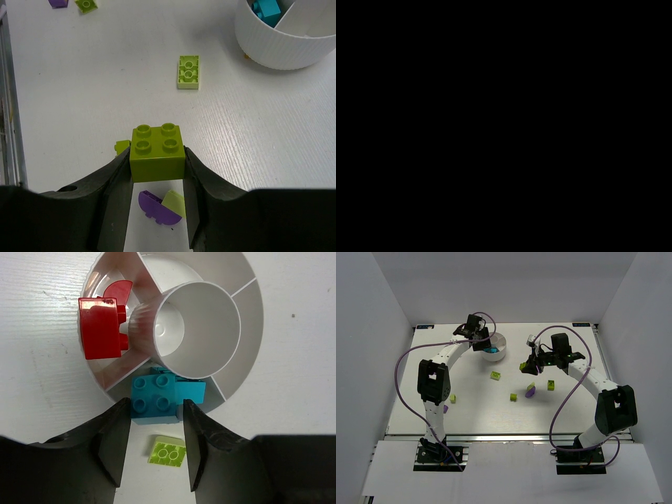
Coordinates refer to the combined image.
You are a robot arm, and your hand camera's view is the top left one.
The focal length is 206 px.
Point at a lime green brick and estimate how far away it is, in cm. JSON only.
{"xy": [157, 152], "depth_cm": 12.2}
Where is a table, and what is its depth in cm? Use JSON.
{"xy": [94, 89], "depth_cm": 35.2}
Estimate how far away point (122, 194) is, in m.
0.10
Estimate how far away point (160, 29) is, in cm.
36.0
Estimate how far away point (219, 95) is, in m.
0.32
